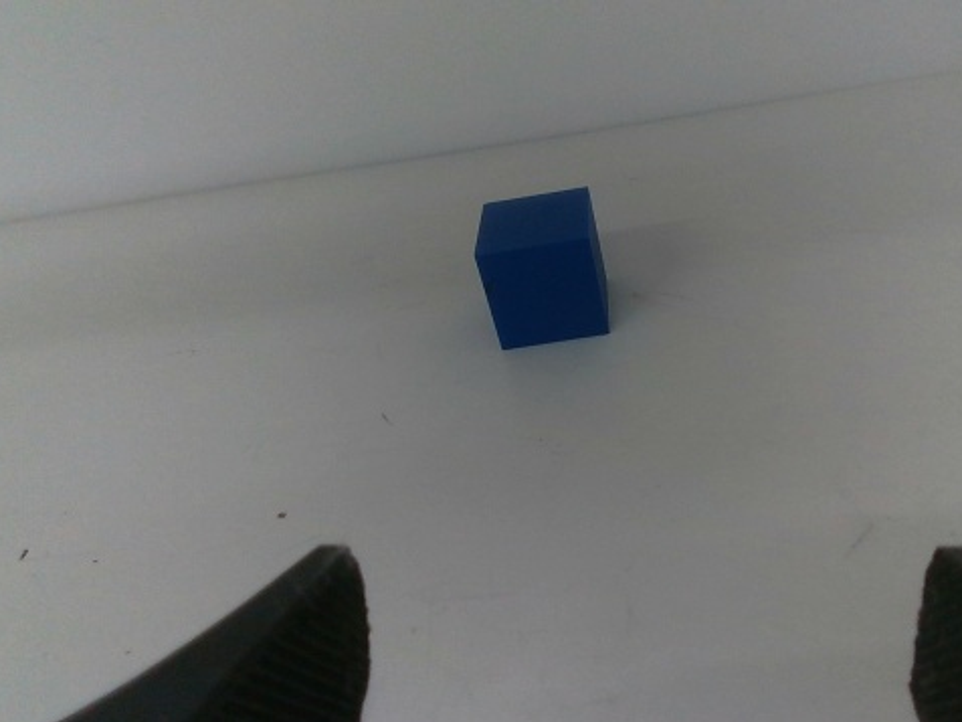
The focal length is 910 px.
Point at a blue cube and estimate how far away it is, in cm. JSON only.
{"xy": [540, 263], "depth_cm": 39.6}
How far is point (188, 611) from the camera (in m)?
0.323
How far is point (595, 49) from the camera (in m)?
0.603
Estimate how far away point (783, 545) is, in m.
0.299
